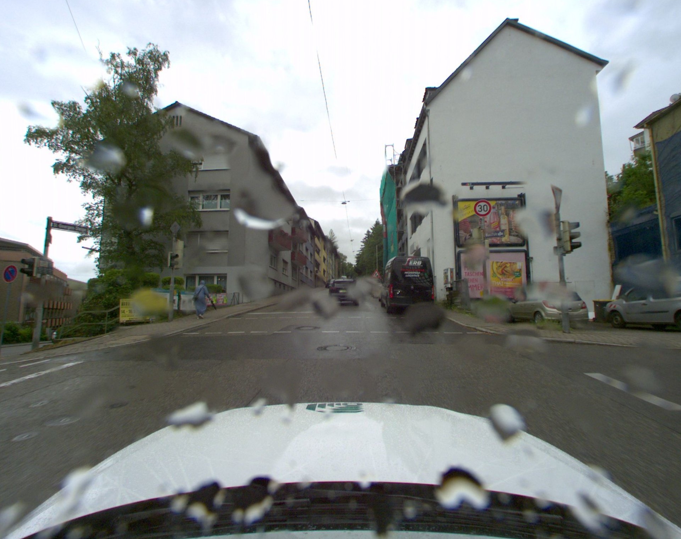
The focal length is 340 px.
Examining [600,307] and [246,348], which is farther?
[600,307]

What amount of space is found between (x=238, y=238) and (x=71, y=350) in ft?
48.2

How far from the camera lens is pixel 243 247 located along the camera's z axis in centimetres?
2224

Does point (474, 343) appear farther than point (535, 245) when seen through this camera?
No

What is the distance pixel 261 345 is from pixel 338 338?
1955mm

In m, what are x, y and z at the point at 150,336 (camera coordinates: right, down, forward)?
(-5.38, 1.86, 9.52)

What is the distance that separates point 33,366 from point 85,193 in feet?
45.4

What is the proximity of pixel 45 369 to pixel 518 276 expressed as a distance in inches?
810

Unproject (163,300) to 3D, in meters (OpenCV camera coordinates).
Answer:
(-7.41, 1.29, 14.06)

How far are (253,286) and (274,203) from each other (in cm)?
849

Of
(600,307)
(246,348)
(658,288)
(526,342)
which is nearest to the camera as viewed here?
(246,348)

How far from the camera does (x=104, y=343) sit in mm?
8971

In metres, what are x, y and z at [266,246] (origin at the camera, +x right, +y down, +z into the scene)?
(-6.02, -1.83, 27.36)

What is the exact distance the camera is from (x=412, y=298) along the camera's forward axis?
49.3 feet

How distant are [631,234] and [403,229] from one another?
17.5 m

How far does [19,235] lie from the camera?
11243 millimetres

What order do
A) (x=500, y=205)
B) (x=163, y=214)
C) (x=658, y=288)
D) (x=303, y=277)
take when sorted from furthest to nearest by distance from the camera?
(x=303, y=277) → (x=500, y=205) → (x=163, y=214) → (x=658, y=288)

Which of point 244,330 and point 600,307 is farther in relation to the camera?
point 600,307

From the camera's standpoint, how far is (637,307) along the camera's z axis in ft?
42.4

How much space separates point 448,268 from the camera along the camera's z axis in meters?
18.7

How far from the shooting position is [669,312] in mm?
11647

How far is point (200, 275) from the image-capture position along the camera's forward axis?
22.3 m

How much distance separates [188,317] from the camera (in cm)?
1432
